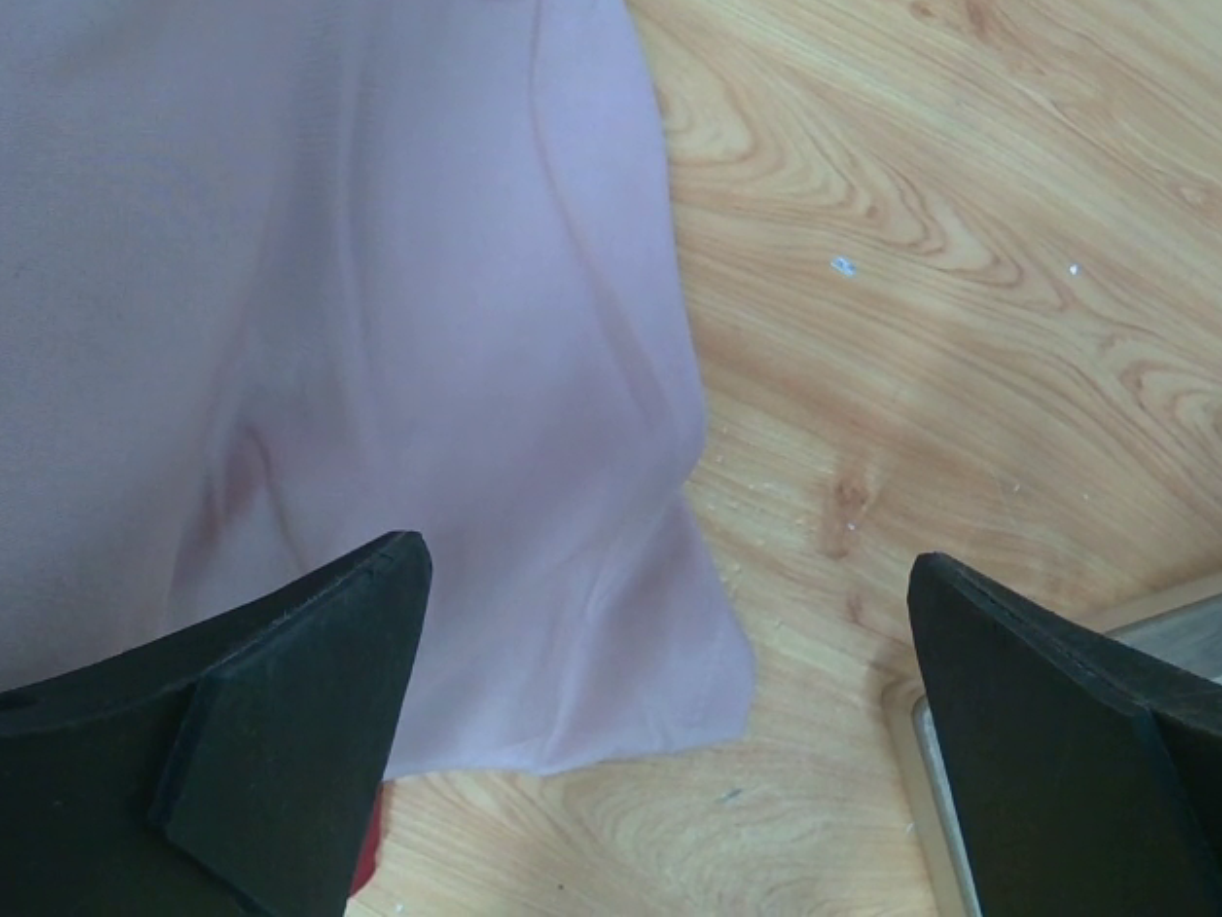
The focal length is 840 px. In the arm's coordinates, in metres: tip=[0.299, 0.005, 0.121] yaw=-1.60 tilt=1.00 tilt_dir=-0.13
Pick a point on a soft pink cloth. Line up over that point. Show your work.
Soft pink cloth: at (255, 294)
Going straight down, the gripper lands at: (620, 559)
Offset right in the image ~ -0.081 m
Offset up in the image ~ 0.052 m
Image right, in the arm's axes = (cos(yaw), sin(yaw)) = (cos(-1.60), sin(-1.60)) = (-0.029, -1.000)
Image up, in the arm's axes = (-sin(yaw), cos(yaw)) = (1.000, -0.029)
Move = offset right * image right + offset up * image up = -0.081 * (-0.029, -1.000) + 0.052 * (1.000, -0.029) = (0.054, 0.079) m
Goal = tip + move = (0.299, 0.005) + (0.054, 0.079) = (0.353, 0.084) m
Length of the move = sqrt(0.054**2 + 0.079**2) = 0.096 m
Lined up before moving (within 0.02 m)? 0.096 >= 0.02, so no
